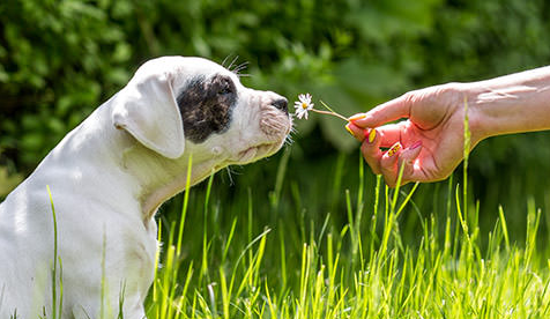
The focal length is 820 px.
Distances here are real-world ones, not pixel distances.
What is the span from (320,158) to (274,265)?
168 centimetres

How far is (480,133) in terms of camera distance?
103 inches

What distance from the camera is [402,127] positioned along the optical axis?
2846 millimetres

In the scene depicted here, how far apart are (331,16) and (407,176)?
2231 millimetres

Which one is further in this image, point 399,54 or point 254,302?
point 399,54

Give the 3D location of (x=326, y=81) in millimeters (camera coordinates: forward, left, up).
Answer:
(4165, -259, 393)

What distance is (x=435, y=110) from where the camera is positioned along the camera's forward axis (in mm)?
2646

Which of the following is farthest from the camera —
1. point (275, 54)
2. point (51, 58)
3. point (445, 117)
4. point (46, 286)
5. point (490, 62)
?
point (490, 62)

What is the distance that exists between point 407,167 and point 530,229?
44 centimetres

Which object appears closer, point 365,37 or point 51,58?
point 51,58

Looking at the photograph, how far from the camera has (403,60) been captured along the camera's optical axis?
5102mm

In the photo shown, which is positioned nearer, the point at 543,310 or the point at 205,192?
the point at 543,310

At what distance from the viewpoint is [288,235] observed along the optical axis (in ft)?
12.3

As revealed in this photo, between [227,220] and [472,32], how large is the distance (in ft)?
9.13

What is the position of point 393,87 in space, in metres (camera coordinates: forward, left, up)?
(4.82, -0.69, 0.42)

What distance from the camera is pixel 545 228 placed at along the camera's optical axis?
5161mm

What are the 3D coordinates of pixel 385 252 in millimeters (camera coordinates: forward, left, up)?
(2389, -317, -267)

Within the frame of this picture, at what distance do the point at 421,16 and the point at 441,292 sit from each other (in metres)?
2.87

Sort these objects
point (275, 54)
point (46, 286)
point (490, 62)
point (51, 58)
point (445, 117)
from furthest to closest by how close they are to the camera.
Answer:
point (490, 62) > point (275, 54) > point (51, 58) > point (445, 117) > point (46, 286)

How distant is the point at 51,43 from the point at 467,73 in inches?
123

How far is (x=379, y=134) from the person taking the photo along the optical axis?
272cm

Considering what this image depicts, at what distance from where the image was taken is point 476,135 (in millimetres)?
2628

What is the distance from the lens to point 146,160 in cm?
236
